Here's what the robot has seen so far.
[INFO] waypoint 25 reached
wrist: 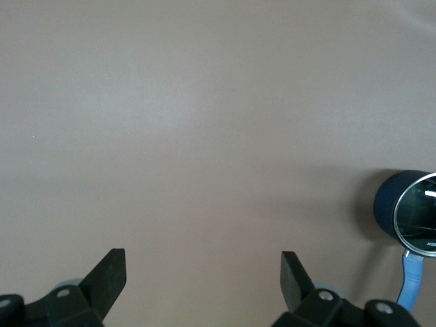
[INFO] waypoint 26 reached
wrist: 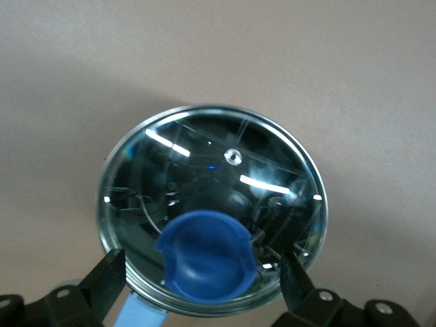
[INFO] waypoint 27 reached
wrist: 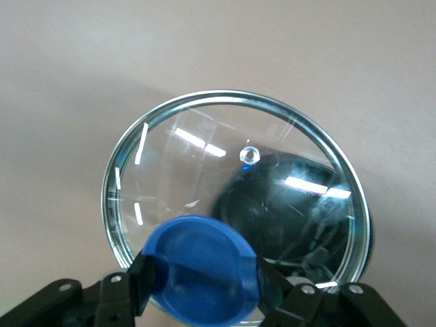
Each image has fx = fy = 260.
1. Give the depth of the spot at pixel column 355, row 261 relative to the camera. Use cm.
About 18 centimeters.
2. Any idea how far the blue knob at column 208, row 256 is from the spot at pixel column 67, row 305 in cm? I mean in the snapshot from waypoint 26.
About 7 centimeters.
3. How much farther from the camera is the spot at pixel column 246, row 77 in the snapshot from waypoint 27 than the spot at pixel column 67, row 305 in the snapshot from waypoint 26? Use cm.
22 centimeters.
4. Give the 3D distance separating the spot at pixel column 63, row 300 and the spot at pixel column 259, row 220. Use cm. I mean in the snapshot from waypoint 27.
About 15 centimeters.
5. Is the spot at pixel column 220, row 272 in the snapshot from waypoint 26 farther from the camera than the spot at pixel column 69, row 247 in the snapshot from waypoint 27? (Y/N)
N.
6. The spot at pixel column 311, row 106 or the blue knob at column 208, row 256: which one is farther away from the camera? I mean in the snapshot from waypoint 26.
The spot at pixel column 311, row 106.
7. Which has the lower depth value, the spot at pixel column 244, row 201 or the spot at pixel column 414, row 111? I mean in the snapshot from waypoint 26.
The spot at pixel column 244, row 201.
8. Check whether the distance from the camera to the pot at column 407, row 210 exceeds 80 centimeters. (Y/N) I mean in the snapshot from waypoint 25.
N.
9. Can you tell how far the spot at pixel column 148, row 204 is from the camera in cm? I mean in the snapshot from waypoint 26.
About 20 centimeters.
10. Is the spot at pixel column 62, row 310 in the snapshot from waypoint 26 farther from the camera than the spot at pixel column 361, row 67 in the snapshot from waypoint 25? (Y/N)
N.
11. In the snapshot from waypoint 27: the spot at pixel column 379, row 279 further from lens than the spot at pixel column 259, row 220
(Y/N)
Y.
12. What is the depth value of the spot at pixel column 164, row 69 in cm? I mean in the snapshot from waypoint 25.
About 58 centimeters.
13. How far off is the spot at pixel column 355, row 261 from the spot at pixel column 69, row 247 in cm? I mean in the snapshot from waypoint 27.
About 39 centimeters.
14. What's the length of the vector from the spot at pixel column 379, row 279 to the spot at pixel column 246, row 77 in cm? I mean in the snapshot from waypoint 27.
About 31 centimeters.
